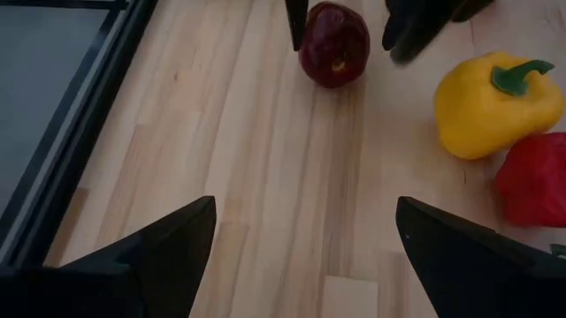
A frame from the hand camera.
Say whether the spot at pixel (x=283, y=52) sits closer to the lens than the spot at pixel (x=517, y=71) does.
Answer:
no
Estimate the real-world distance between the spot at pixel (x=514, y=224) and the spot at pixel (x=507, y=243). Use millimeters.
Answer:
about 211 millimetres
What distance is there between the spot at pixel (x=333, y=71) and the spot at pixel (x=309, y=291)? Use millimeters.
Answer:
about 191 millimetres
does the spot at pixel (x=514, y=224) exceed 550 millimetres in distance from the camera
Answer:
no
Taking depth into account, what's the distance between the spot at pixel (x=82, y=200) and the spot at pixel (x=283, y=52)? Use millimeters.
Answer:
about 257 millimetres
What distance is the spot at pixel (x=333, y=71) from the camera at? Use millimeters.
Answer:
about 262 millimetres
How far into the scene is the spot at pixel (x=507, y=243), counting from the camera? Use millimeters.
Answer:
about 70 millimetres
